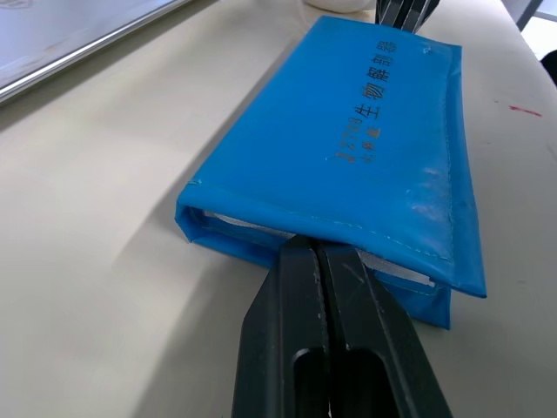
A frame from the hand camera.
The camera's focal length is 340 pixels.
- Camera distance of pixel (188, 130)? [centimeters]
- 14 centimeters
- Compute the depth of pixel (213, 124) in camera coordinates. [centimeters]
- 15 centimeters
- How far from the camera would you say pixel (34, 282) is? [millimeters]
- 91 millimeters
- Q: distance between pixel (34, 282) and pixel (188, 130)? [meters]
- 0.08 meters
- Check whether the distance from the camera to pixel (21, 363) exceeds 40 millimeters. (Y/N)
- Y
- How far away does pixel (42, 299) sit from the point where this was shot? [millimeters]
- 88 millimeters
